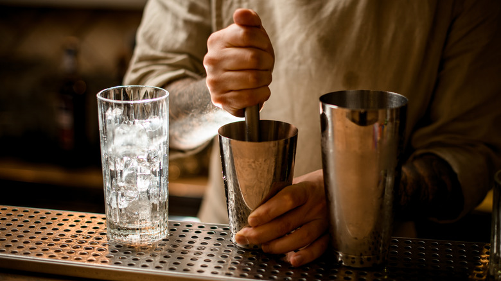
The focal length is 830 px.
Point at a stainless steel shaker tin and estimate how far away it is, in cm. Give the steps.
Location: (361, 170)
Edge pixels: (360, 266), (363, 90)
Span in the image = sqrt((363 - 360)**2 + (266 - 90)**2) = 176 px
True span ~ 17.9 cm
Distance = focal length * true span / span in the image = 830 * 17.9 / 176 = 84.4 cm
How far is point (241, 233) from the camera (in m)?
0.898
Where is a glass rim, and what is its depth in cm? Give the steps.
Location: (131, 101)
Edge pixels: (96, 95), (168, 93)
Span in the image = sqrt((168 - 96)**2 + (95 - 93)**2) = 72 px
True span ~ 7.9 cm
Distance = focal length * true span / span in the image = 830 * 7.9 / 72 = 91.1 cm
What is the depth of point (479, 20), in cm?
128.1
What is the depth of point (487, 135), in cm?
129.3
